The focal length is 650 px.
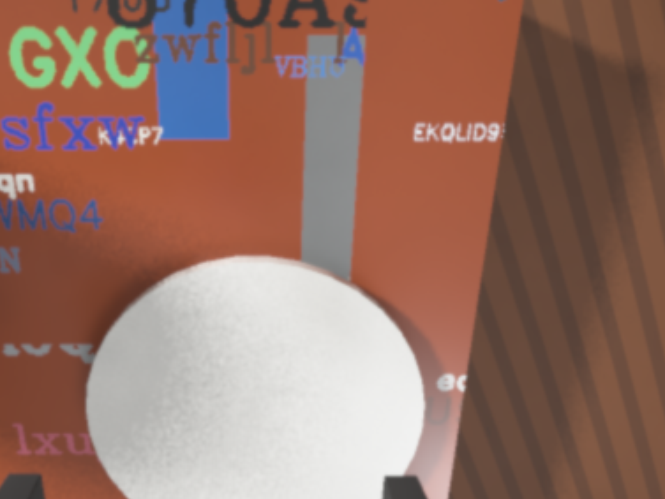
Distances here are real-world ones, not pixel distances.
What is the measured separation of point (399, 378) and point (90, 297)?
8.0 centimetres

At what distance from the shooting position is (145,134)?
0.144m

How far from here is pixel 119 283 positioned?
0.155 meters

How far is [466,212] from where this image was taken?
15.8cm

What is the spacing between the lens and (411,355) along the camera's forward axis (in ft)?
0.542

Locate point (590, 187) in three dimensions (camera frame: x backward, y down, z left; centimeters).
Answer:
(-18.0, -1.5, -6.6)

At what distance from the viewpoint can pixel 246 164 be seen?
5.87 inches

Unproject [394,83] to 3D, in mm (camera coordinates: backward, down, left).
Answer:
(-147, -35, -13)

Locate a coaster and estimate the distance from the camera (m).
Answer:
[254, 401], 0.165 m

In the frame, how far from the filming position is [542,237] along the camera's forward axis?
184 millimetres

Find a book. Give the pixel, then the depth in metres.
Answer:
(97, 193), 0.147 metres

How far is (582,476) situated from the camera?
0.698 ft

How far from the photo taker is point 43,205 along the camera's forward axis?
0.147m
